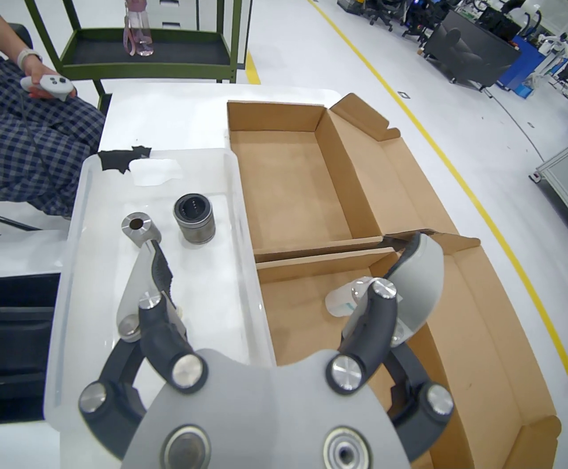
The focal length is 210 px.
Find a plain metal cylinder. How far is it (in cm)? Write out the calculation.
Position in the image: (139, 227)
Opposite edges: (130, 238), (152, 222)
Span in pixels = sqrt((152 - 130)**2 + (238 - 222)**2) = 27 px
Physical span ~ 3.5 cm
Depth = focal length * physical span / span in pixels = 210 * 3.5 / 27 = 27.2 cm
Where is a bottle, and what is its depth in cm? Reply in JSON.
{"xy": [136, 13], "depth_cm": 75.2}
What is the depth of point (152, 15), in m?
1.300
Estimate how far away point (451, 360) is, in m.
0.259
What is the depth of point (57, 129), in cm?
51.3
